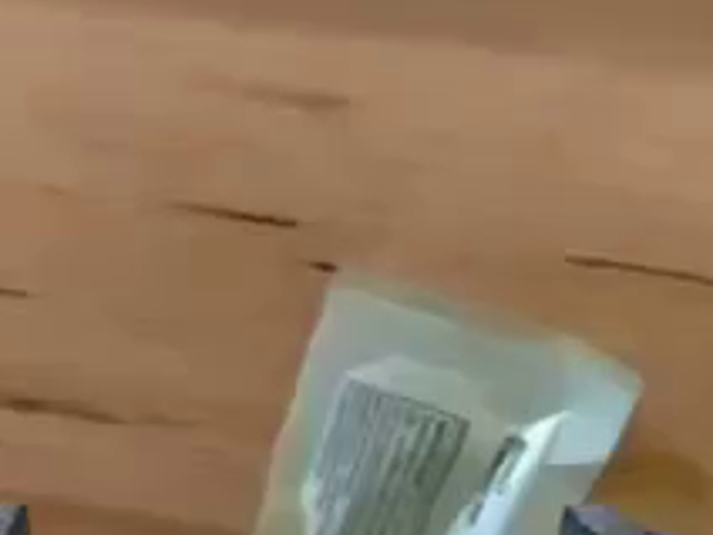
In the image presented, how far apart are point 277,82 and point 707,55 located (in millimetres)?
44

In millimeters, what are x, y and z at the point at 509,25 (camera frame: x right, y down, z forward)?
(15, -25, 119)

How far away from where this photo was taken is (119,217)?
0.398ft

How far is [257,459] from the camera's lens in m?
0.124

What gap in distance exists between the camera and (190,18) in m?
0.119

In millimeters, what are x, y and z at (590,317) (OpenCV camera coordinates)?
(25, 6, 122)

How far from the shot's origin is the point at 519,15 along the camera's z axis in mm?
119

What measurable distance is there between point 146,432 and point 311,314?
0.023 meters

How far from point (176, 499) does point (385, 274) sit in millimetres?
35

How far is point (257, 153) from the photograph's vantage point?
0.121m

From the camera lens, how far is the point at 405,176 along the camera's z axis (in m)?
0.121

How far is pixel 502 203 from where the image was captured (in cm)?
12.1

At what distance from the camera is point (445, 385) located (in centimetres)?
12.3

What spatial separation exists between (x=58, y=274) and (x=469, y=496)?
53 millimetres

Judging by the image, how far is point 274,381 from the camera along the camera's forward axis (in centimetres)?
12.3

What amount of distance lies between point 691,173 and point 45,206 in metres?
0.069

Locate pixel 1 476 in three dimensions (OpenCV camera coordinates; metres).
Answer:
(-0.042, 0.025, 0.124)
